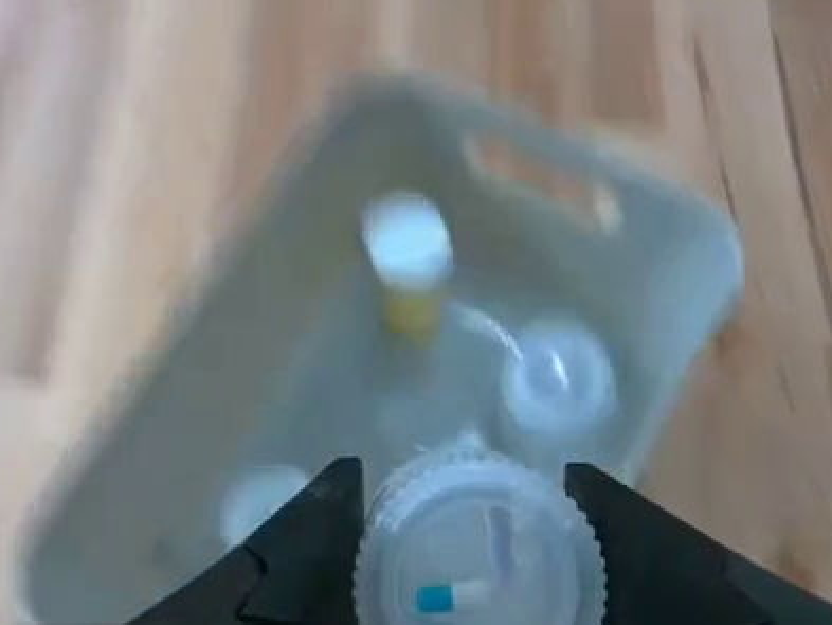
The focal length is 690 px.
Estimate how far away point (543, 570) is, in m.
0.08
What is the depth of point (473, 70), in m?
0.32
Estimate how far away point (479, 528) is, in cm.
8.3
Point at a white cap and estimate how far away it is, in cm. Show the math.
Location: (409, 244)
Endpoints: (369, 255), (447, 229)
Size in pixels = √((447 - 369)² + (255 - 229)²) = 82 px
Real size ≈ 2.7 cm
Depth = focal length × real size / size in pixels = 690 × 2.7 / 82 = 22.7 cm
